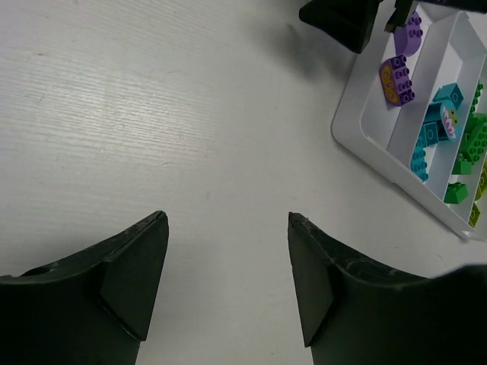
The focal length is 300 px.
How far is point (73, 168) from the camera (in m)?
0.23
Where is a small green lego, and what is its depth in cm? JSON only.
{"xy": [457, 192], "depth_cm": 43.9}
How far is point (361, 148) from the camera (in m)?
0.35
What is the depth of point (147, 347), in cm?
26.3
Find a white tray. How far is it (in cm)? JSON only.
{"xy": [379, 132], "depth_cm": 39.7}
